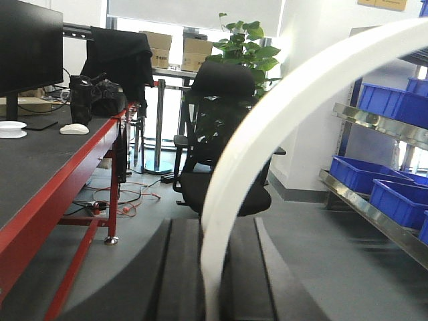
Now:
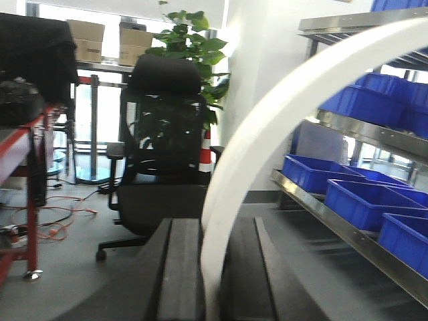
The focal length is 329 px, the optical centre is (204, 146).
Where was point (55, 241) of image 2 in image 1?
[127, 217]
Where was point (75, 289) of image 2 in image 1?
hidden
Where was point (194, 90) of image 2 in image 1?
[248, 93]
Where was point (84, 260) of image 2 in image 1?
[150, 233]
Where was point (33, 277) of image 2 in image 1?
[112, 242]
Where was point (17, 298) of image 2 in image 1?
[98, 256]
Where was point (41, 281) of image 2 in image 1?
[117, 246]
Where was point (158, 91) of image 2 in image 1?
[217, 93]
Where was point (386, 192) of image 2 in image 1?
out of view
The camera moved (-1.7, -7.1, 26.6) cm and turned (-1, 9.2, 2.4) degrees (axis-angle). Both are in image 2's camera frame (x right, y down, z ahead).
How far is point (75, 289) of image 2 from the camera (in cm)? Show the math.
Match in image 1: hidden, so can't triangulate
Depth by eye ≈ 165.4 cm
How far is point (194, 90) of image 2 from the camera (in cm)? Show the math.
Match in image 1: (248, 93)
Lens distortion: small
Corrected for the turn = (248, 93) rotated by (1, -9.2, -2.4) degrees = (193, 87)
Parallax in y = 87 − 90 = -3 px, too small to triangulate
Depth by eye ≈ 195.9 cm
